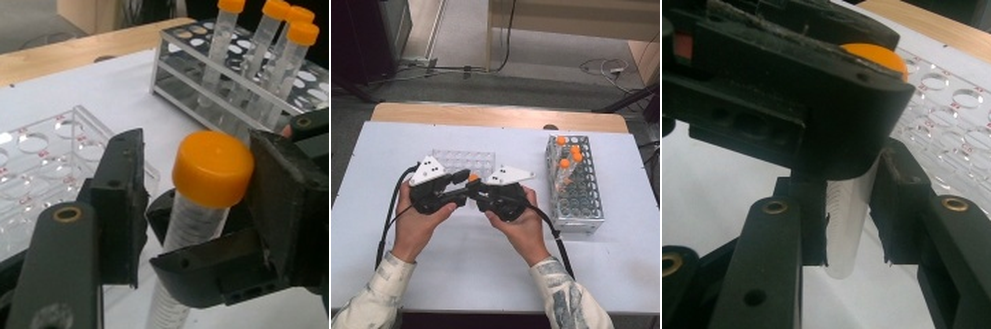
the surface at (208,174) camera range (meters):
0.093
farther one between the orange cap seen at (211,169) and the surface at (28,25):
surface at (28,25)
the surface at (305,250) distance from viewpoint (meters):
0.073
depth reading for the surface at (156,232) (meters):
0.127
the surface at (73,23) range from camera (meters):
2.103
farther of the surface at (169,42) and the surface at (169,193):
surface at (169,42)
